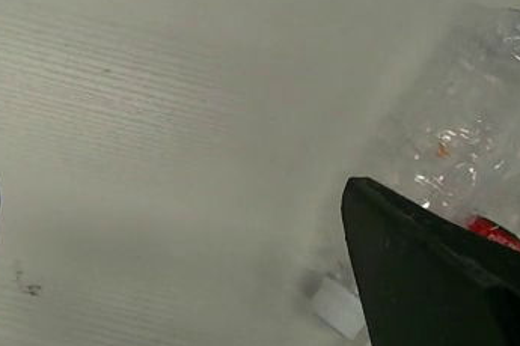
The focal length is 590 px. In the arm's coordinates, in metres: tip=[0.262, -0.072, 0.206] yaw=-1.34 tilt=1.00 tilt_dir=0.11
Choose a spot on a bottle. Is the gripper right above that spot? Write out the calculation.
Bottle: pixel (454, 134)
Where the gripper would land: (118, 185)
Error right in the picture ≈ 0.212 m
Error up in the picture ≈ 0.034 m
Picture right, in the arm's axes = (cos(yaw), sin(yaw)) = (cos(-1.34), sin(-1.34)) = (0.229, -0.973)
Picture up, in the arm's axes = (-sin(yaw), cos(yaw)) = (0.973, 0.229)
Move = error right * picture right + error up * picture up = 0.212 * (0.229, -0.973) + 0.034 * (0.973, 0.229) = (0.082, -0.198) m
Target = tip + move = (0.262, -0.072) + (0.082, -0.198) = (0.344, -0.270) m
Length of the move = sqrt(0.082^2 + (-0.198)^2) = 0.214 m
Lined up (within 0.02 m)? 0.214 >= 0.02, so no
